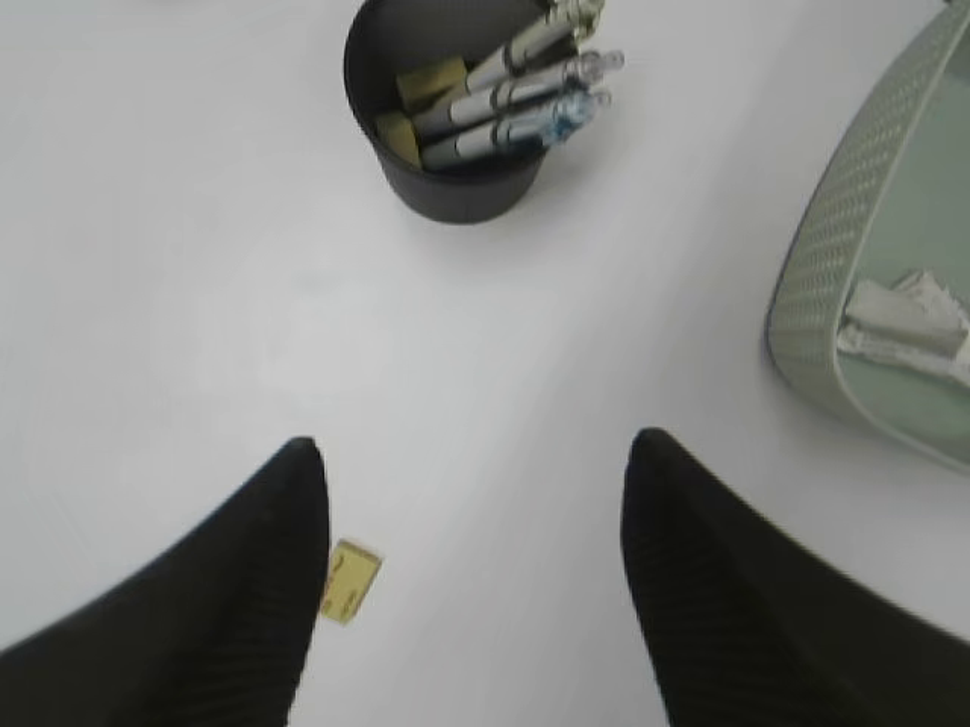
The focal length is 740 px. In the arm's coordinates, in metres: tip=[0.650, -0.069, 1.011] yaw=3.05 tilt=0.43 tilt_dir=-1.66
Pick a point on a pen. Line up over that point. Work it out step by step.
Pen: at (584, 68)
Going straight down, the gripper lands at: (471, 389)
Offset right in the picture: about 0.036 m
Offset up in the picture: about 0.112 m
Picture right, in the arm's axes = (cos(yaw), sin(yaw)) = (cos(3.05), sin(3.05)) = (-0.996, 0.091)
Picture up, in the arm's axes = (-sin(yaw), cos(yaw)) = (-0.091, -0.996)
Move = offset right * picture right + offset up * picture up = 0.036 * (-0.996, 0.091) + 0.112 * (-0.091, -0.996) = (-0.046, -0.108) m
Goal = tip + move = (0.650, -0.069) + (-0.046, -0.108) = (0.604, -0.177) m
Distance to move = sqrt((-0.046)^2 + (-0.108)^2) = 0.117 m
Lined up before moving (within 0.02 m)? 0.117 >= 0.02, so no
